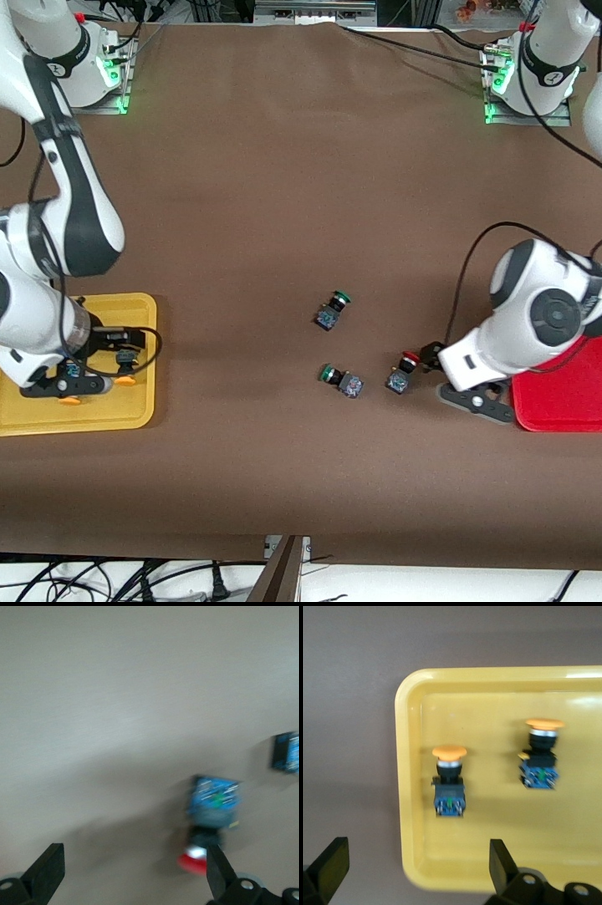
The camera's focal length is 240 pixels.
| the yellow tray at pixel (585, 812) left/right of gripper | right |
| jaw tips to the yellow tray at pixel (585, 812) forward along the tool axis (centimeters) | 13 |
